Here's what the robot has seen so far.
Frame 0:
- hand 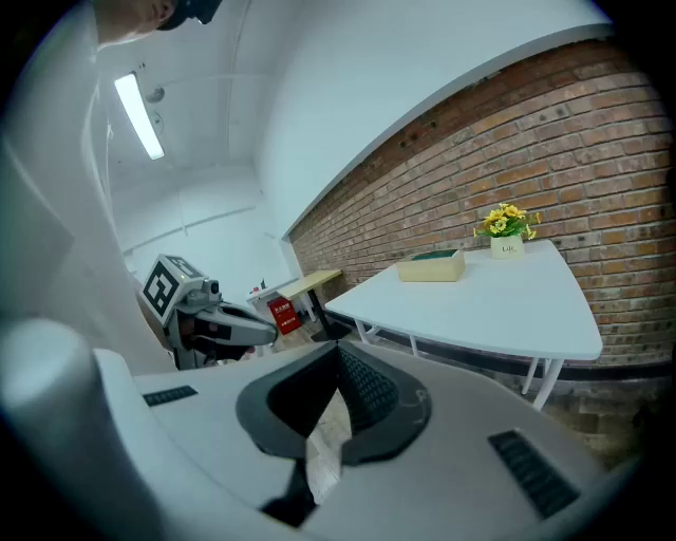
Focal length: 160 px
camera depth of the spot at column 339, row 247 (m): 1.54
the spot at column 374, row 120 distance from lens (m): 0.63
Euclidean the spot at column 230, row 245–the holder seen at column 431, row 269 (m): 2.79
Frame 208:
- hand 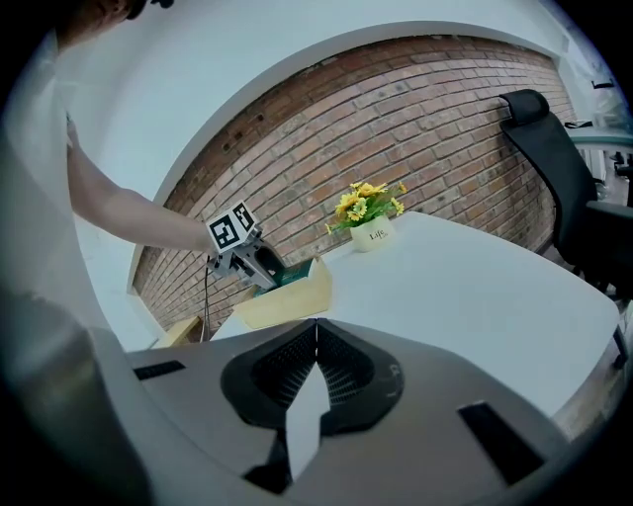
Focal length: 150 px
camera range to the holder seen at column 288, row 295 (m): 0.28
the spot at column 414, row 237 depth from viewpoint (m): 0.33
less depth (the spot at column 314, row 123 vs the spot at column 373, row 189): spot at column 373, row 189
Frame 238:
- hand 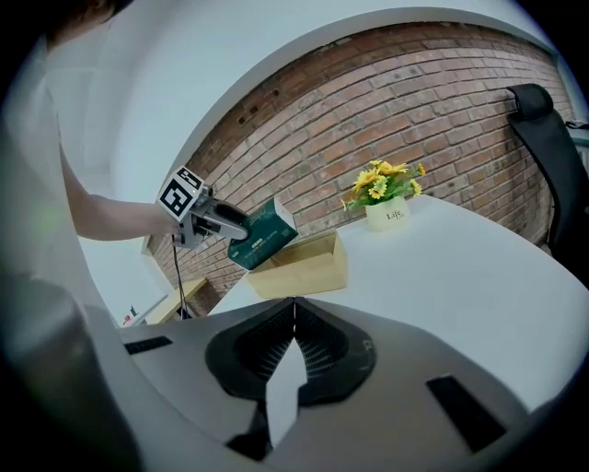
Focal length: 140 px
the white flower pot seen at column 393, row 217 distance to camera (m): 0.33
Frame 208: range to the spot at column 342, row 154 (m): 0.48
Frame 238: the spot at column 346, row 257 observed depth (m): 0.32
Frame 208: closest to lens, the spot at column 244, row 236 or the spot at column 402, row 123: spot at column 244, row 236
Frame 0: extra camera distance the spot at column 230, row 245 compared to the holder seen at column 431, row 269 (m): 1.83
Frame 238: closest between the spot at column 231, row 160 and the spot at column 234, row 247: spot at column 234, row 247
